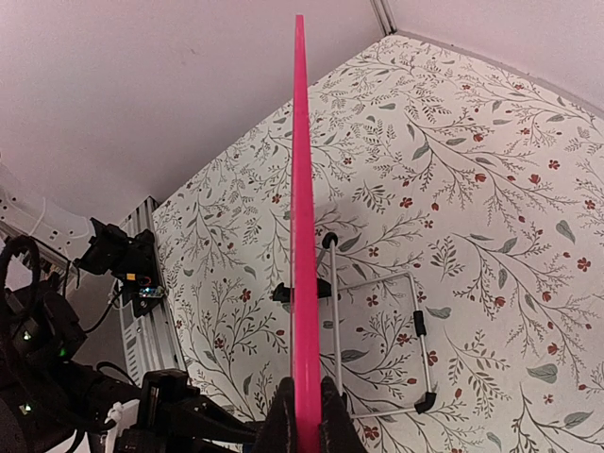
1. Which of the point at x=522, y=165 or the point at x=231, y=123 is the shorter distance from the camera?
The point at x=522, y=165.
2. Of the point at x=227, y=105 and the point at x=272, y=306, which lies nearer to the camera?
The point at x=272, y=306.
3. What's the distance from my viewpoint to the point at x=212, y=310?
Roughly 443 millimetres.
